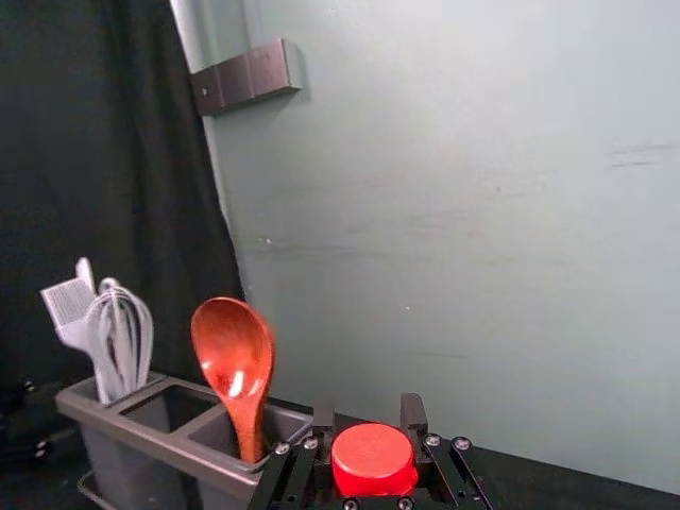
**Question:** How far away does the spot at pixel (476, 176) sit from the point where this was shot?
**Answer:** 66.9 centimeters

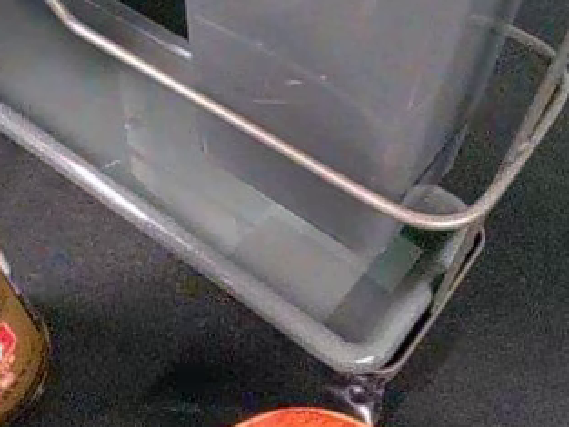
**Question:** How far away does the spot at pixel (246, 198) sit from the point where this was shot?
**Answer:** 22.6 centimeters

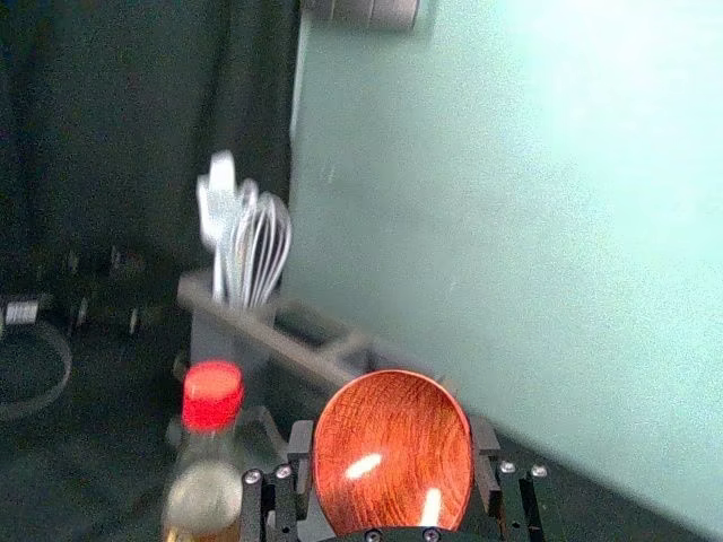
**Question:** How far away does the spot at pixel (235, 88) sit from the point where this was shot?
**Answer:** 88.9 centimeters

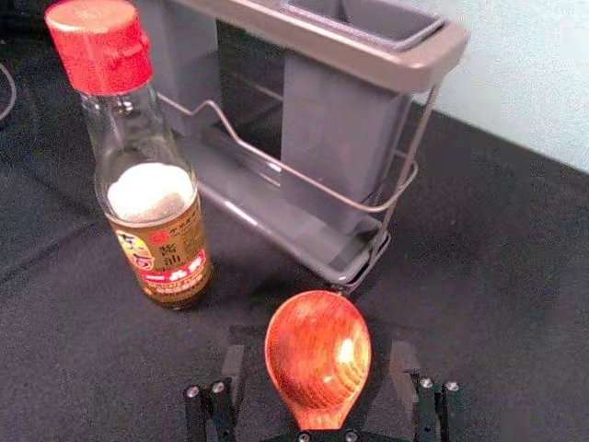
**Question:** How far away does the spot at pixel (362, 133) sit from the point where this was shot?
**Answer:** 17.6 centimeters

